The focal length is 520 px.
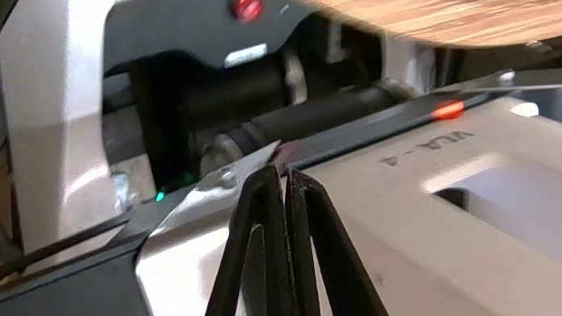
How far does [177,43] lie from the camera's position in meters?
0.507

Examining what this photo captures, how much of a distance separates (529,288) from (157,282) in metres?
0.171

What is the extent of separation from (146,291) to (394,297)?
0.126 meters

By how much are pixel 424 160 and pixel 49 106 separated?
34.3cm

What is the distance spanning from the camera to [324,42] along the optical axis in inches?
26.71

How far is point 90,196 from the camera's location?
1.743 feet

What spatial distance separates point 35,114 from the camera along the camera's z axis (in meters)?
0.478

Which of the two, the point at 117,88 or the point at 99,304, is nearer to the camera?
the point at 99,304

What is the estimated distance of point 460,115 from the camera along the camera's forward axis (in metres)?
0.362

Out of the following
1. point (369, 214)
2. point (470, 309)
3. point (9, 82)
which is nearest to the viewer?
point (470, 309)

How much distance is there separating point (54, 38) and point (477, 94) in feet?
1.132

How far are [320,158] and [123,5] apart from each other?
24.4 cm

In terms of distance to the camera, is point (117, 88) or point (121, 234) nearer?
point (121, 234)

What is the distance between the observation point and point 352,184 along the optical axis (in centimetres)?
29.8

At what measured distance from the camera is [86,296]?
25.9 centimetres

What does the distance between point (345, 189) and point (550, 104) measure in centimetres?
17.5

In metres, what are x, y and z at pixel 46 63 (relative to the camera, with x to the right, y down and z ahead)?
(-0.209, -0.084, 0.458)

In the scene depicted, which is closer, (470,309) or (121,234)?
(470,309)

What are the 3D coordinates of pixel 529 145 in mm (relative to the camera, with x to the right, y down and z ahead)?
(137, -6, 303)

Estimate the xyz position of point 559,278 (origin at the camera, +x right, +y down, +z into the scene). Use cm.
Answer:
(10.6, 4.7, 20.6)

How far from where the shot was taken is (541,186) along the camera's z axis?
0.284 m

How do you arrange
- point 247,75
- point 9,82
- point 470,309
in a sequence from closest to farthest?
point 470,309 → point 9,82 → point 247,75

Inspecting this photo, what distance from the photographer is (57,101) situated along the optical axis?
0.475 m
